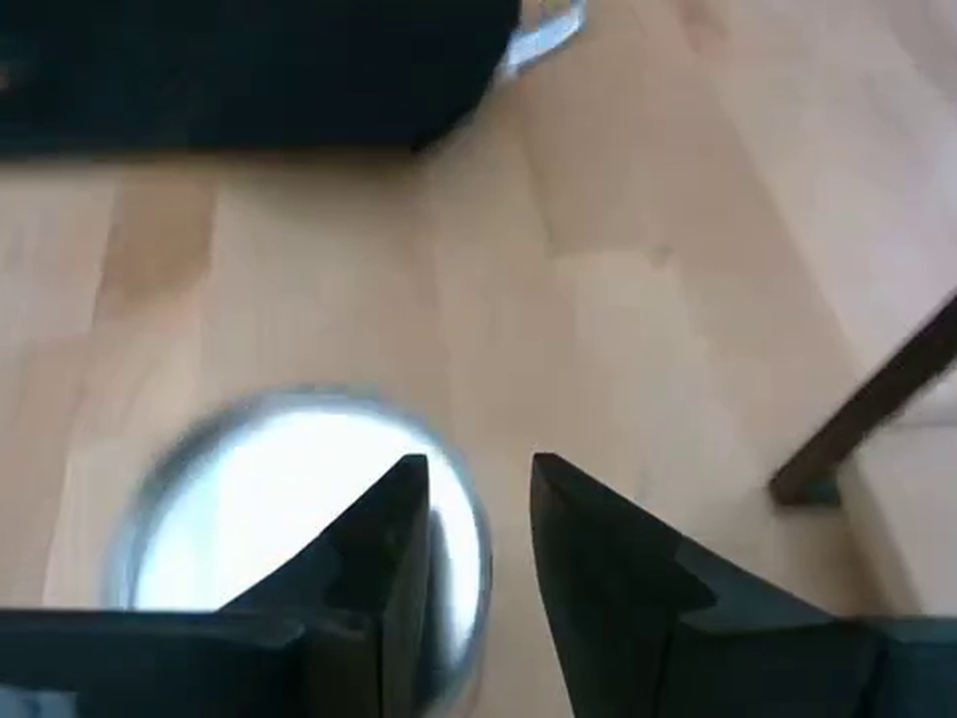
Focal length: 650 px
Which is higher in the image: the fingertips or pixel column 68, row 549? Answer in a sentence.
In the image, the fingertips appear higher than pixel column 68, row 549.
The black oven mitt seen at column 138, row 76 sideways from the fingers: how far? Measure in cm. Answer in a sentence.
The side-to-side move that centers the gripper on the black oven mitt seen at column 138, row 76 is 14.7 centimeters to the left.
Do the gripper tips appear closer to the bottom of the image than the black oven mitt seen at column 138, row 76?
Yes.
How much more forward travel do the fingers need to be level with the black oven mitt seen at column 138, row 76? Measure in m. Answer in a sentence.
Along where the gripper points, the separation between its tips and the black oven mitt seen at column 138, row 76 is 0.245 meters.
